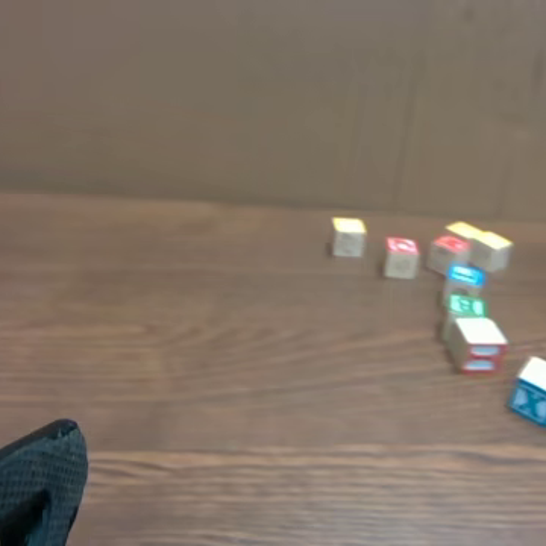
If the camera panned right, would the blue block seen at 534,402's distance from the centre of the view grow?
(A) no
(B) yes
A
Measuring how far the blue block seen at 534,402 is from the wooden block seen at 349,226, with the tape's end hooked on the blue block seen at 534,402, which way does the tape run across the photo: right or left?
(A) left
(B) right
A
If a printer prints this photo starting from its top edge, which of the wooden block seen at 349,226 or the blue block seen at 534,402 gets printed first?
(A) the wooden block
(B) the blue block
A
